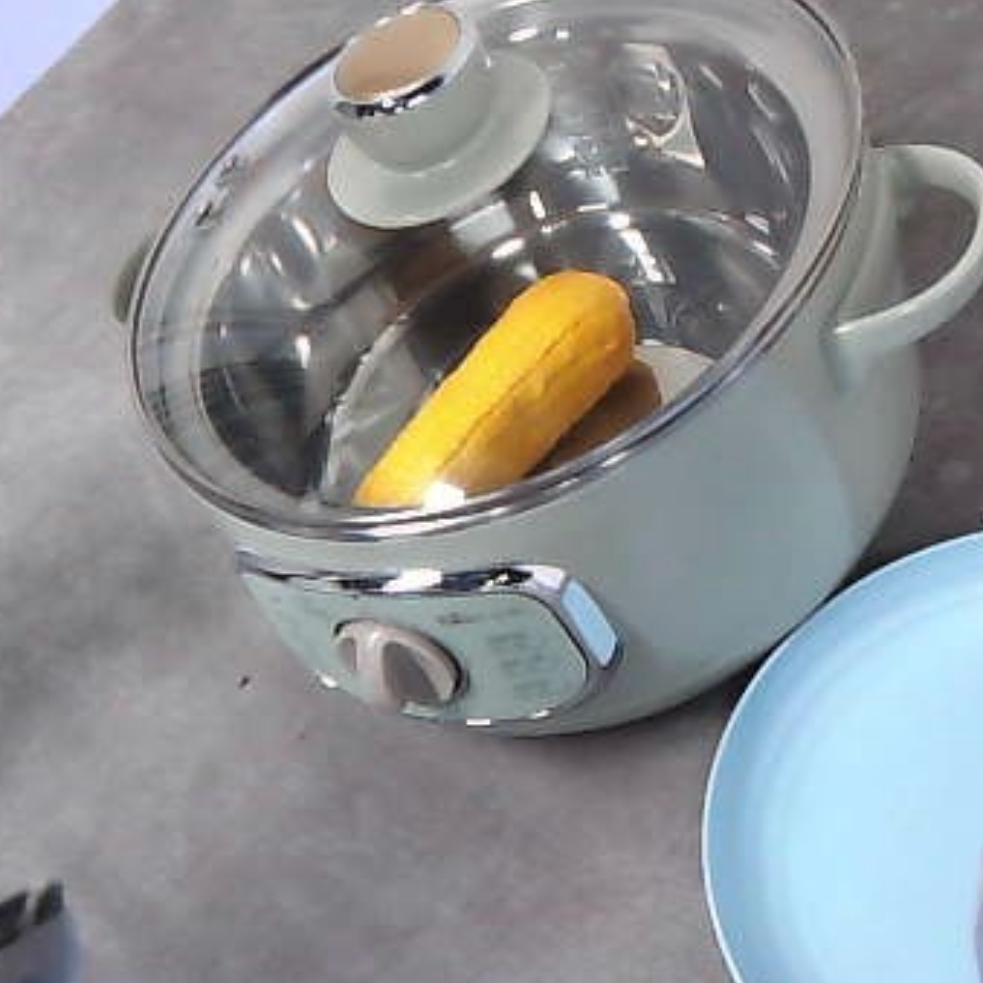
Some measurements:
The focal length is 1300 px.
hand-cam up/down offset from the gripper's centerline to the lid @ [650, 131]: 8.1 cm up
axial distance tip to the lid @ [650, 131]: 38.2 cm
required lateral move for the lid @ [650, 131]: Right
the corn @ [561, 343] alignment move from the gripper axis: 0.9 cm to the right, 1.4 cm up
